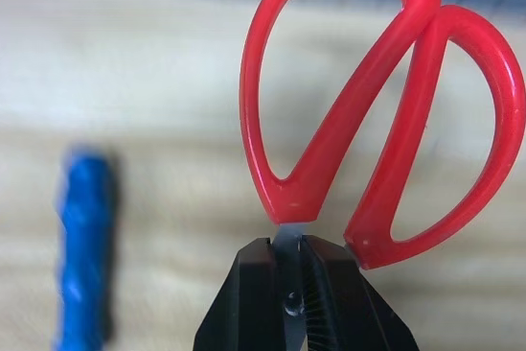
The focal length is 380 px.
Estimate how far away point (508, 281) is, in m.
0.176
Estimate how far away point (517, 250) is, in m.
0.182
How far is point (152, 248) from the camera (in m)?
0.172
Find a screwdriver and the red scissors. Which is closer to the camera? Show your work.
Screwdriver: pixel (86, 211), depth ≈ 16.6 cm
Red scissors: pixel (292, 199), depth ≈ 9.2 cm
Depths: 9.2 < 16.6
Closer: red scissors
